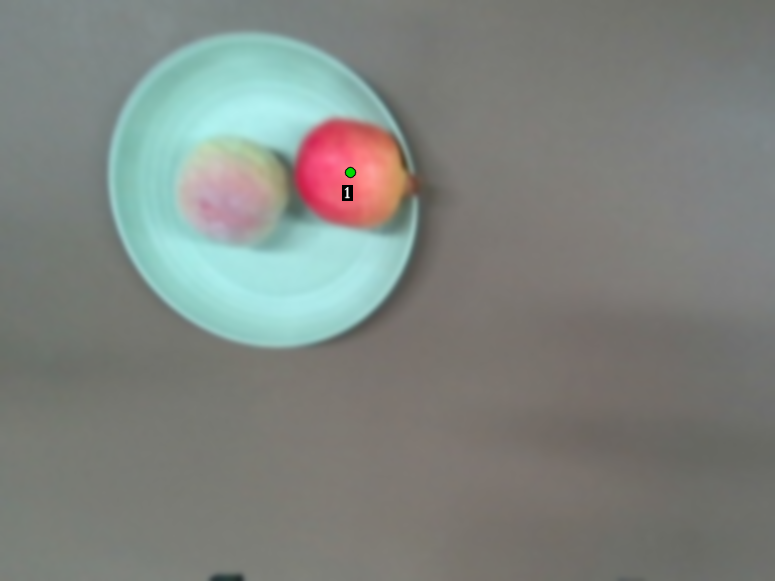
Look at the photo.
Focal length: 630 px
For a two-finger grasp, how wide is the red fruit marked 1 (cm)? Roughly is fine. 8 cm
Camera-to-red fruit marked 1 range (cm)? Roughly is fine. 42 cm
